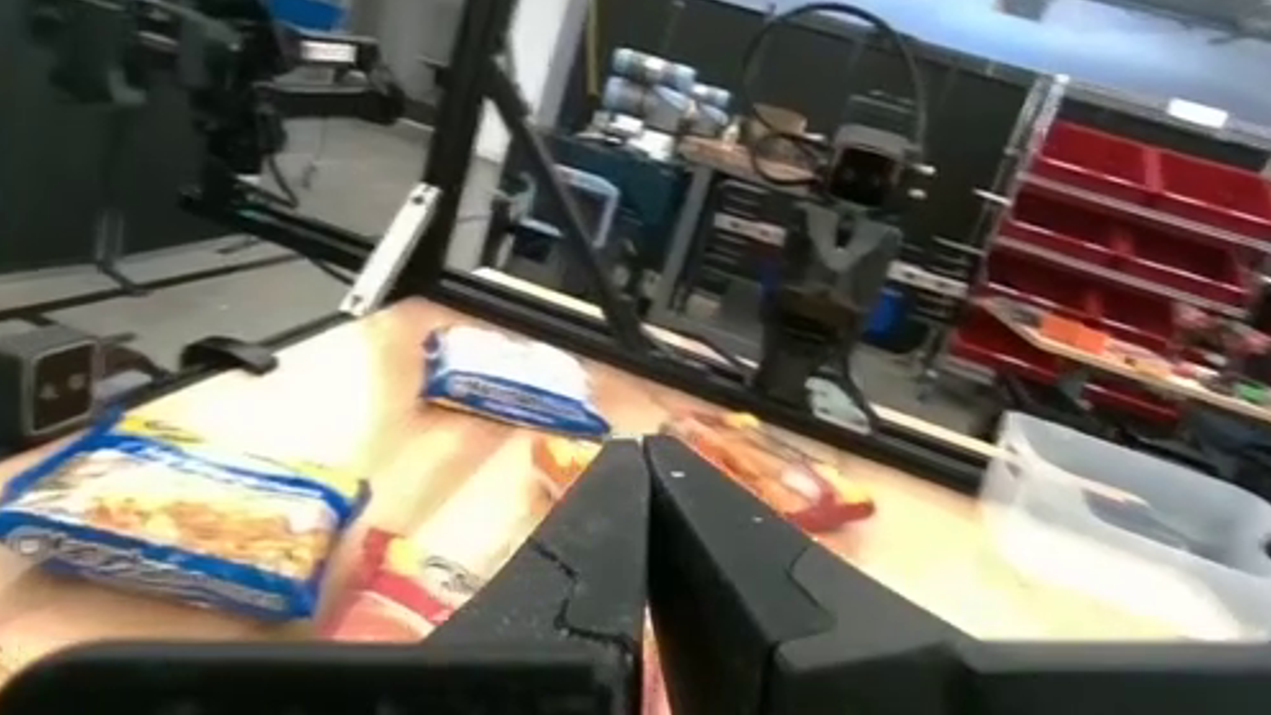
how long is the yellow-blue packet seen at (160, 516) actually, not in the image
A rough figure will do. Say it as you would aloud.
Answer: one hundred twenty-nine millimetres
